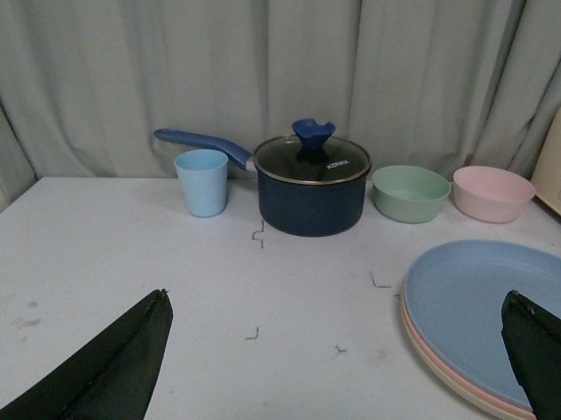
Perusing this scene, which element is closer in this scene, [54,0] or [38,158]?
[54,0]

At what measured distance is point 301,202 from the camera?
1.757 feet

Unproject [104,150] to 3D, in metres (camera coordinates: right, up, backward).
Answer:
(-0.292, 0.100, -0.680)

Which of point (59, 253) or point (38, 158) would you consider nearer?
point (59, 253)

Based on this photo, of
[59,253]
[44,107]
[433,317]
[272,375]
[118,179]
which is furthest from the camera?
[118,179]

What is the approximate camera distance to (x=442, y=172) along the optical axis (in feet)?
2.319

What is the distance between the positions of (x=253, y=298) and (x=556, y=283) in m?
0.350

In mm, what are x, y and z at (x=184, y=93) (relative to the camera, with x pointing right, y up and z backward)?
(-142, 174, -607)

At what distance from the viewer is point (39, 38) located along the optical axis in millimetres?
571

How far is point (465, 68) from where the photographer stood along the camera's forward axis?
59.7 centimetres

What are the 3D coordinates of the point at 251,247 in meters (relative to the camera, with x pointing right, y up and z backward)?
(-0.038, -0.051, -0.553)

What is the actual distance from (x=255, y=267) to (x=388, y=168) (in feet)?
0.965

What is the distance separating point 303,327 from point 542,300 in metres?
0.271

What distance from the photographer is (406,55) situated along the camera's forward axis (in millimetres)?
571

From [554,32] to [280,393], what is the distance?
598 millimetres

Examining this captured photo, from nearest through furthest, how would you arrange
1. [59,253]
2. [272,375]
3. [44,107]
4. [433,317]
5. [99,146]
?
[272,375] → [433,317] → [59,253] → [44,107] → [99,146]

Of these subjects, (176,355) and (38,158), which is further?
(38,158)

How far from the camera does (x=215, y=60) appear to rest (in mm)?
580

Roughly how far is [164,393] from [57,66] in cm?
49.2

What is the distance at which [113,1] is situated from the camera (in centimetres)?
53.0

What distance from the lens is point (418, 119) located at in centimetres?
64.1

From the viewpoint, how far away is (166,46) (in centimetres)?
57.0

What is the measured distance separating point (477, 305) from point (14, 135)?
71.6 cm
